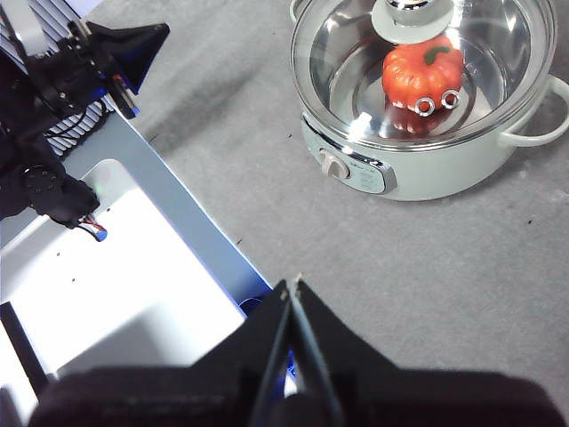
As seen in the photo, which lies farther from the camera: the point at [553, 158] or the point at [41, 284]?
Answer: The point at [41, 284]
Kindly provide the distance between the point at [533, 255] and the point at [210, 312].
Answer: 35.7 cm
Please tell me whether the point at [500, 345] or the point at [210, 312] is farther from the camera.
Answer: The point at [210, 312]
Work out how far the point at [48, 161] is from the point at [41, 284].
Answer: 19.1 cm
Give the 3D distance separating the point at [553, 158] and the point at [495, 54].
Answer: 13.1 cm
From this vantage point, how far off is the point at [495, 54]?
Answer: 43.3 cm
